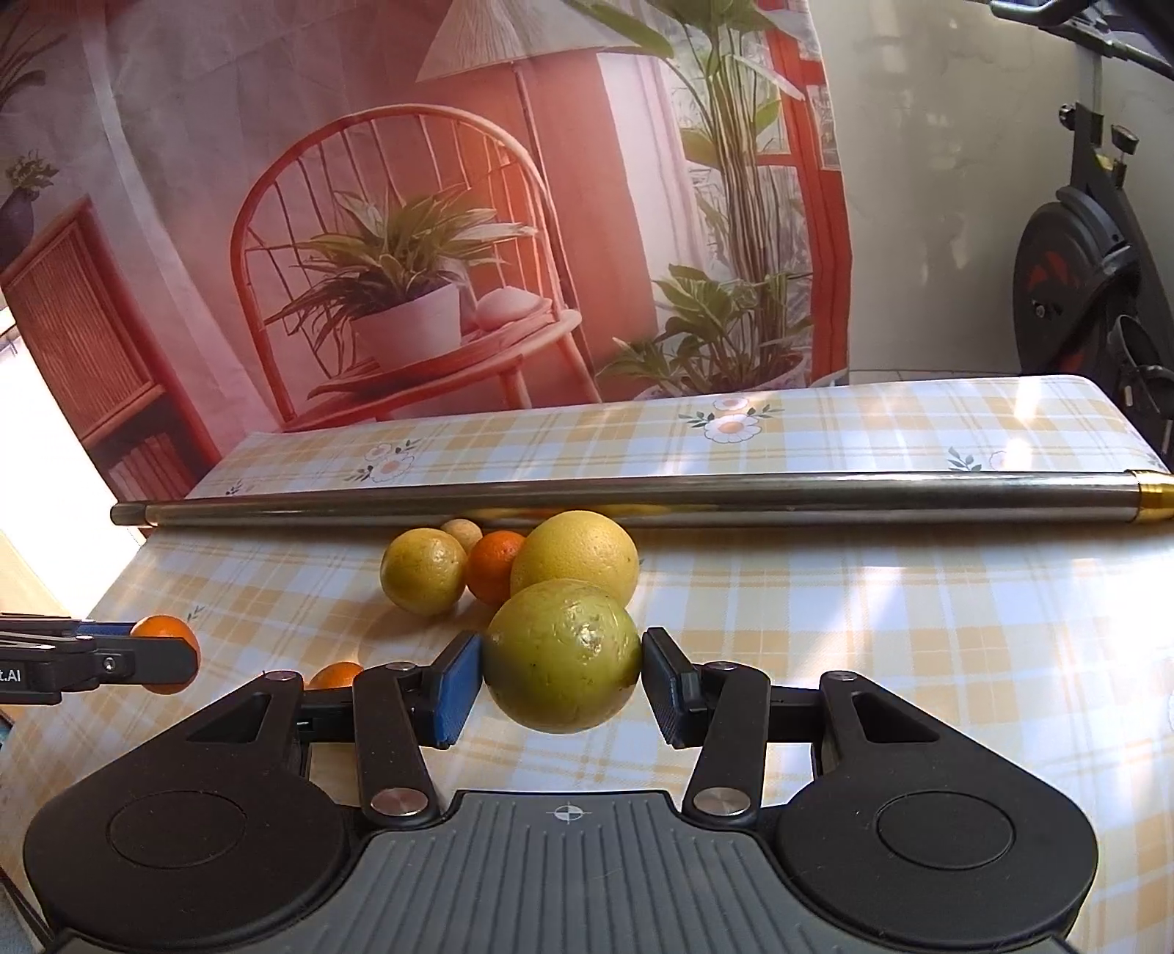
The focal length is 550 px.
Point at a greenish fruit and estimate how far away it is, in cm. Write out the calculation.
Position in the image: (560, 650)
Edges: (561, 579), (561, 732)
Apparent size = 732 - 579 = 153 px
True size ≈ 3.6 cm
Depth = focal length * true size / apparent size = 550 * 3.6 / 153 = 12.9 cm
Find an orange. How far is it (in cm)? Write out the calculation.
Position in the image: (491, 558)
Edges: (482, 601), (501, 531)
Apparent size = sqrt((501 - 482)^2 + (601 - 531)^2) = 73 px
True size ≈ 3.7 cm
Depth = focal length * true size / apparent size = 550 * 3.7 / 73 = 27.9 cm
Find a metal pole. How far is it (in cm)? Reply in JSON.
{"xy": [931, 494], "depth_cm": 22.6}
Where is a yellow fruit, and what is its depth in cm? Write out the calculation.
Position in the image: (577, 544)
Edges: (521, 549), (637, 561)
Apparent size = sqrt((637 - 521)^2 + (561 - 549)^2) = 117 px
True size ≈ 5.1 cm
Depth = focal length * true size / apparent size = 550 * 5.1 / 117 = 24.0 cm
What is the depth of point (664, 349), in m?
0.78
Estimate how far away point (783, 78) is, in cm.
56.3
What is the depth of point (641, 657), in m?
0.13
